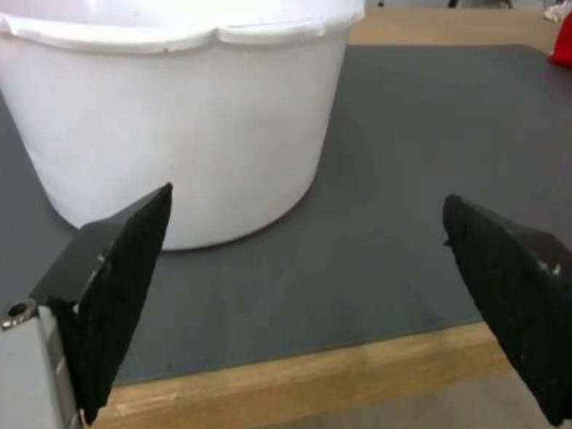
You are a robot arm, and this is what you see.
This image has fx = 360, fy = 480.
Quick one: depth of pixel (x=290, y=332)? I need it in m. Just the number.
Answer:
0.167
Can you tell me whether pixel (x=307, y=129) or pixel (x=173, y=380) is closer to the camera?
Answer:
pixel (x=173, y=380)
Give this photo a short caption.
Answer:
White tub on a dark grey tabletop
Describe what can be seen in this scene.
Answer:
A white plastic tub with a rolled rim sits on a dark grey surface with light wooden edging. Two black gripper fingers reach in from the left and right sides. Part of a red object is visible at the upper right edge.
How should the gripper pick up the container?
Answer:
Pinch one wall at the rim, with one finger inside and one outside, and lift gently to keep it level.
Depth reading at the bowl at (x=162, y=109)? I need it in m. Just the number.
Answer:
0.147
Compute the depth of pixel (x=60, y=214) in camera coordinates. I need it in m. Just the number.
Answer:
0.211
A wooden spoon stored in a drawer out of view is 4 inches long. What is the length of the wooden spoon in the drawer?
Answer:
4 inches
